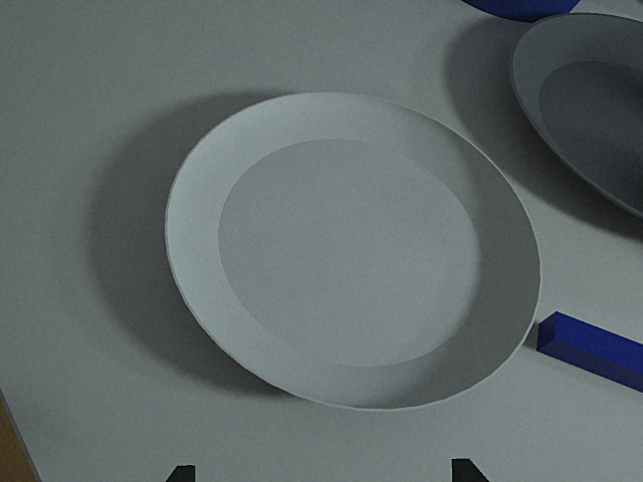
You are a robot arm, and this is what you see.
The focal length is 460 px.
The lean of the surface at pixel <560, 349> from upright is 0 deg.
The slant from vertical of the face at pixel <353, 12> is 90 deg.
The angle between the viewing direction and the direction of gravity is 34 deg.
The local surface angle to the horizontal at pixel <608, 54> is 30 deg.
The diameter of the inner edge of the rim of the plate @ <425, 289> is 0.202 m.
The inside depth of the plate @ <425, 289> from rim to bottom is 0.018 m.
